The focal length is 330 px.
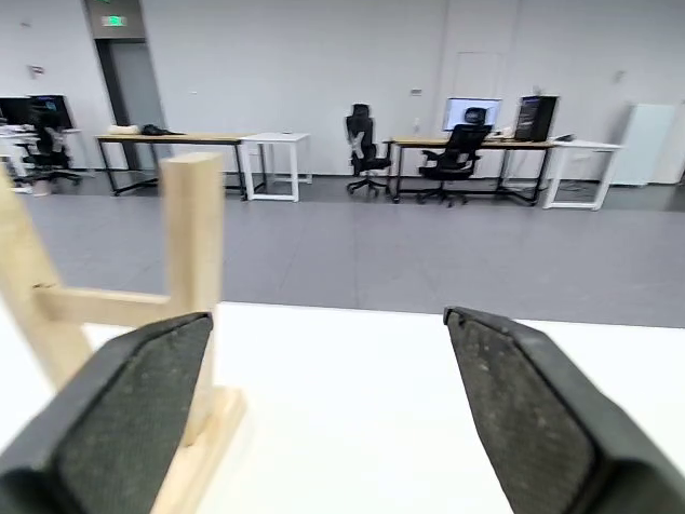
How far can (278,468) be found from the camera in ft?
0.89

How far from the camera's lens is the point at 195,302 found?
0.20 metres

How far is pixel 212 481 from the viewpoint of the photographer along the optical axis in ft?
0.86

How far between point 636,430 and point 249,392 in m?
0.35

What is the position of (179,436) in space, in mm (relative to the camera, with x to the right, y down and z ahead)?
(-41, 45, 80)

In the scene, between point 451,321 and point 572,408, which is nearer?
point 572,408

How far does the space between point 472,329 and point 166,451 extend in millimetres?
79

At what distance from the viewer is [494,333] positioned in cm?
7.4

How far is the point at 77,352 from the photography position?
0.24 m

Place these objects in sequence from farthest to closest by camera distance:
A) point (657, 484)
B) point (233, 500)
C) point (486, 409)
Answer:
1. point (233, 500)
2. point (486, 409)
3. point (657, 484)

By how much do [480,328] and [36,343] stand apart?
0.30 metres

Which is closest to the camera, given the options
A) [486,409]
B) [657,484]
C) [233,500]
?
[657,484]

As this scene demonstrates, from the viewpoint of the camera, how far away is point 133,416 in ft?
0.20

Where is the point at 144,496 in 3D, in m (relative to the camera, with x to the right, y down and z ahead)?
(-0.040, 0.049, 0.063)

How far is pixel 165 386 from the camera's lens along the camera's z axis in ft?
0.24

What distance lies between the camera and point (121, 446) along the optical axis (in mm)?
58

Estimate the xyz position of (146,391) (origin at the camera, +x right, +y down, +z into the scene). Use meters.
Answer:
(-0.041, 0.028, 0.066)

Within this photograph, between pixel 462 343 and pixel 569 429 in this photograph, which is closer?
pixel 569 429

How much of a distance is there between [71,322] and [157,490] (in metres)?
0.22

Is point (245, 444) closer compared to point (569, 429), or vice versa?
point (569, 429)

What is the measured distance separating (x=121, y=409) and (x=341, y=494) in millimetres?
256

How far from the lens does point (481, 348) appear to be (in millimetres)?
79
